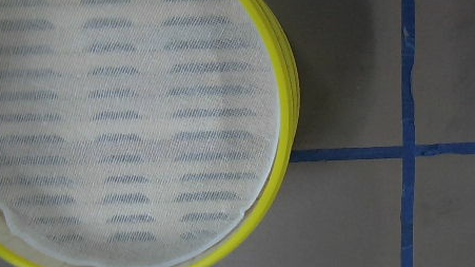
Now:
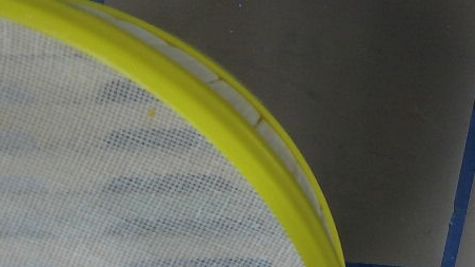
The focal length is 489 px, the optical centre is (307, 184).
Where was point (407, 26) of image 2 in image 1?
out of view
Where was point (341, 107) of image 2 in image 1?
out of view
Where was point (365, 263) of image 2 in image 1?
out of view
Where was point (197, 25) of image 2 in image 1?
out of view
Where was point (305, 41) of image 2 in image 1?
out of view
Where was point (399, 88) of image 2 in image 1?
out of view
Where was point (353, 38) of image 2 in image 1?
out of view
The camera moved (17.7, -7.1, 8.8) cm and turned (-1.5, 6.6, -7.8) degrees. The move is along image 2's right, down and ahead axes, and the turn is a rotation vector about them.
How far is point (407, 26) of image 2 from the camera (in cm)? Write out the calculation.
In image 1: out of view, so can't triangulate
Depth by eye ≈ 29.3 cm
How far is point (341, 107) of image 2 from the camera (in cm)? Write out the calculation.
In image 1: out of view, so can't triangulate
Depth by eye ≈ 30.3 cm
